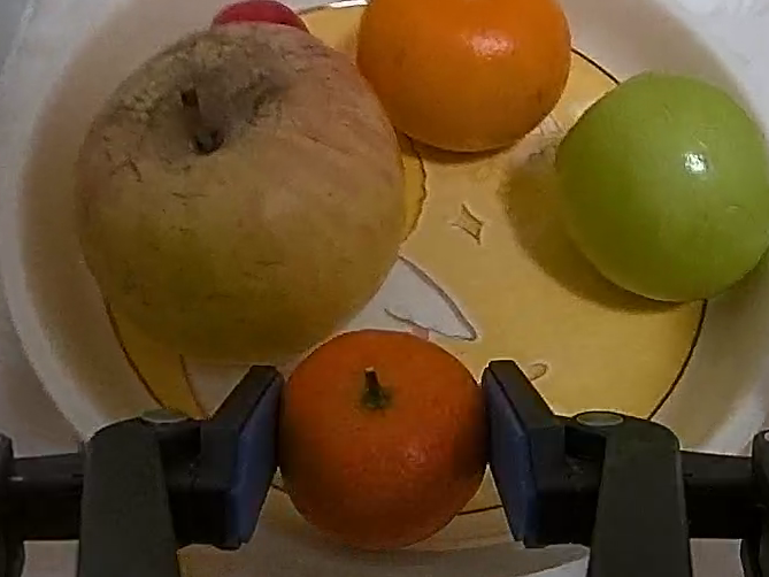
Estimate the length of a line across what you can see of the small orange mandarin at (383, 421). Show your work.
Actual size ~ 3.7 cm
Opposite edges: (383, 330), (383, 551)
Apparent size = 551 - 330 = 221 px
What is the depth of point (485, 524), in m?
0.16
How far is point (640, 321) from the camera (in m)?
0.21
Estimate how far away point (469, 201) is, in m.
0.23
